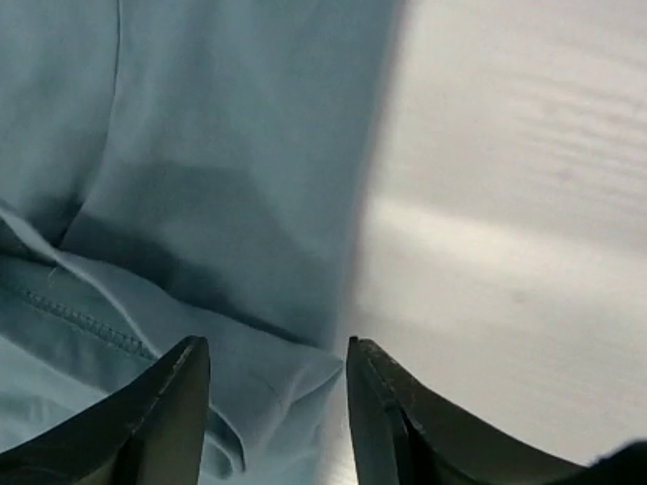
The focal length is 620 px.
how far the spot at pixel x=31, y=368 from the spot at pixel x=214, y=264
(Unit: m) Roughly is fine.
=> 0.08
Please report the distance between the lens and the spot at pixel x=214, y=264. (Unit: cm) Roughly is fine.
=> 21
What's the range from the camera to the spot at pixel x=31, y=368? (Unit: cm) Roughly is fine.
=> 22
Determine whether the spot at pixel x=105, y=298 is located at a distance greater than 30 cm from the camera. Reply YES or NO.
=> NO.
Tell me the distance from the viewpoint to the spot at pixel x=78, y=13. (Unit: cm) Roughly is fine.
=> 19
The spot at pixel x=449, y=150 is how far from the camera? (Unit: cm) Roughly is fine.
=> 19
